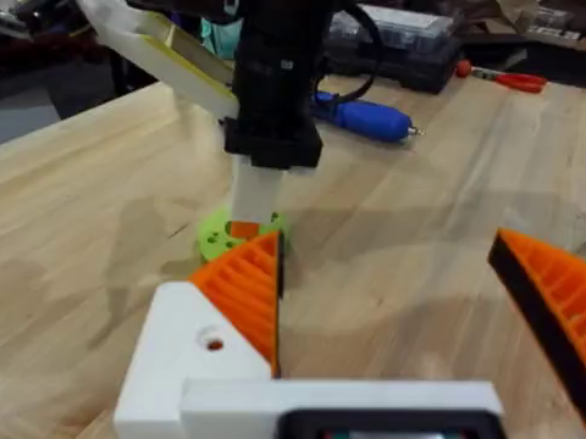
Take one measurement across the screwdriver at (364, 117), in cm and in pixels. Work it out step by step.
Real size ≈ 4.3 cm
Edge pixels: (361, 134), (368, 103)
Size in the image = √((368 − 361)² + (134 − 103)²) = 32 px
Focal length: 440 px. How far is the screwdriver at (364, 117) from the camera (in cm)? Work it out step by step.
Depth = focal length × real size / size in the image = 440 × 4.3 / 32 = 59.1 cm
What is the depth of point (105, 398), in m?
0.31
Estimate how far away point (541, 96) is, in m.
0.79
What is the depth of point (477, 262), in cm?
43.2
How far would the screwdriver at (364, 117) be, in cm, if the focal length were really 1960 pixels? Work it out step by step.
Depth = focal length × real size / size in the image = 1960 × 4.3 / 32 = 263.4 cm
